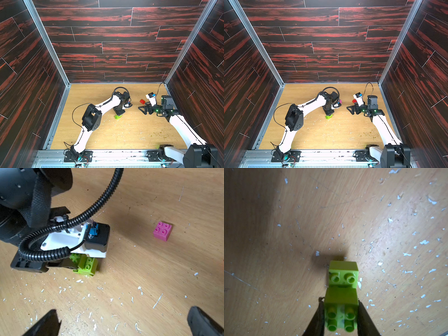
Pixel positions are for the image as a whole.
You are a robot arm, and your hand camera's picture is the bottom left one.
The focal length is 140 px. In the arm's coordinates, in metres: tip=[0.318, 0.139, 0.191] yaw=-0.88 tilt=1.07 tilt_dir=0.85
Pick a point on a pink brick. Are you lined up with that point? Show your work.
Pink brick: pixel (162, 231)
Going straight down, the gripper lands at: (150, 326)
Offset right in the picture ≈ 0.048 m
Offset up in the picture ≈ 0.165 m
Picture right, in the arm's axes = (cos(yaw), sin(yaw)) = (cos(-0.88), sin(-0.88)) = (0.637, -0.771)
Picture up, in the arm's axes = (-sin(yaw), cos(yaw)) = (0.771, 0.637)
Move = offset right · picture right + offset up · picture up = 0.048 · (0.637, -0.771) + 0.165 · (0.771, 0.637) = (0.158, 0.068) m
Target = tip + move = (0.318, 0.139) + (0.158, 0.068) = (0.476, 0.207) m
Length of the move = √(0.158² + 0.068²) = 0.172 m
Lined up (within 0.02 m)? 0.172 ≥ 0.02, so no
